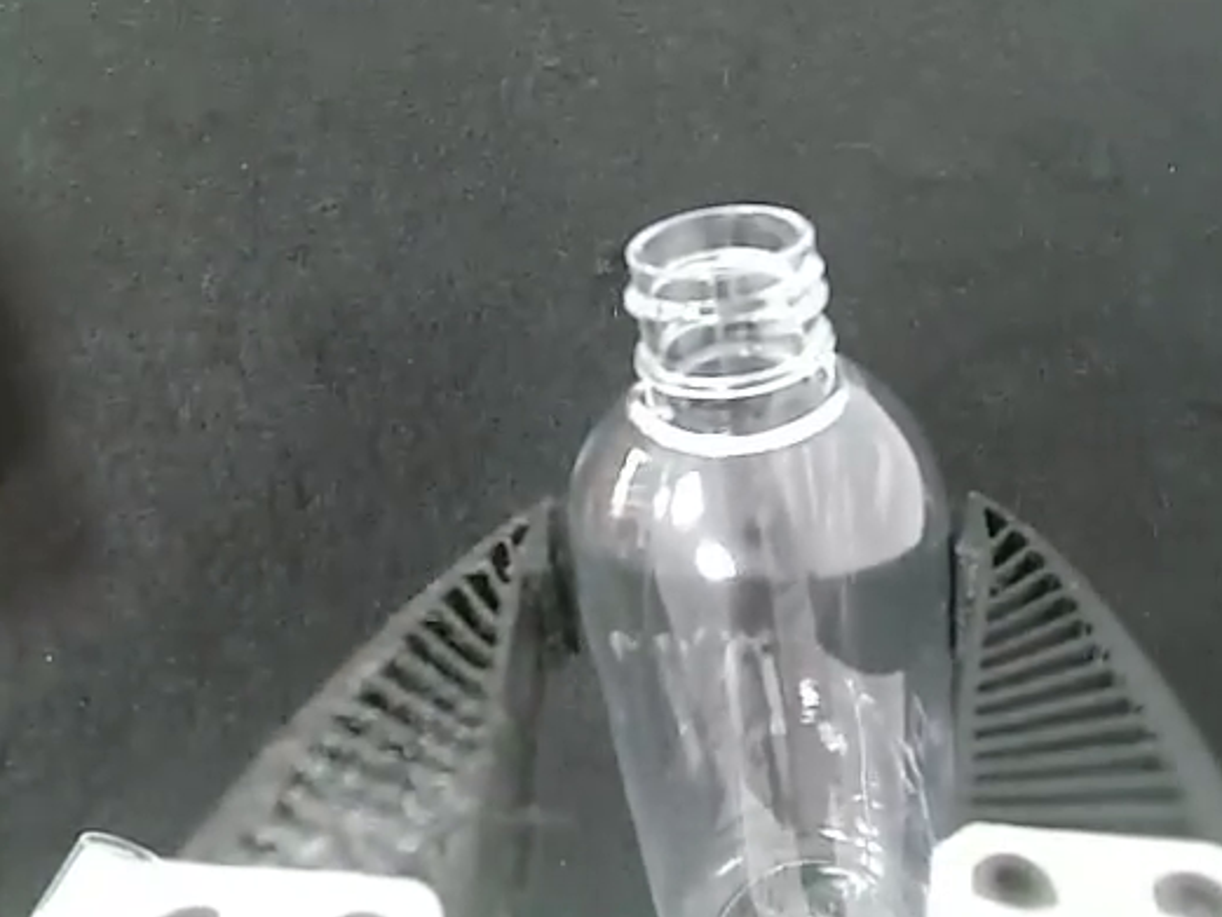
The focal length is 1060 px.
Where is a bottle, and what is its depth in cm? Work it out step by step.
Pixel: (761, 545)
Endpoints: (579, 594), (949, 589)
Size in pixels = √((949 - 579)² + (594 - 589)²) = 370 px
True size ≈ 4.2 cm
Distance from the camera = focal length × true size / size in pixels = 1060 × 4.2 / 370 = 12.0 cm
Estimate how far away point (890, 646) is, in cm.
11.6
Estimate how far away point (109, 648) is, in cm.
24.6
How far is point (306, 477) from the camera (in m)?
0.26
